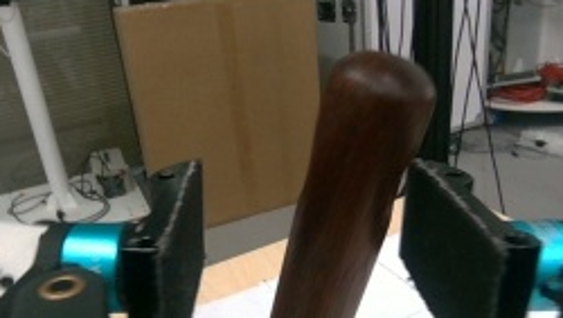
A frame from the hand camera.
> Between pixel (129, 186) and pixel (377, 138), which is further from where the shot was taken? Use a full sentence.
Of pixel (377, 138) and pixel (129, 186), the camera is farther from pixel (129, 186).
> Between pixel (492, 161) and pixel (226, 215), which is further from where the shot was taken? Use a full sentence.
Of pixel (226, 215) and pixel (492, 161), the camera is farther from pixel (492, 161).
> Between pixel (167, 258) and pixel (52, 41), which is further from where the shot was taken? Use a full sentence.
Of pixel (52, 41) and pixel (167, 258), the camera is farther from pixel (52, 41).
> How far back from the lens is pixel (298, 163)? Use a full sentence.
The distance from the camera to pixel (298, 163) is 2.2 m.
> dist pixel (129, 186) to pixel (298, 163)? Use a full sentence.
As the crow flies, pixel (129, 186) to pixel (298, 163) is 0.8 m.
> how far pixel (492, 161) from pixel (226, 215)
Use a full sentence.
Between pixel (492, 161) and pixel (226, 215), the distance is 1.3 m.
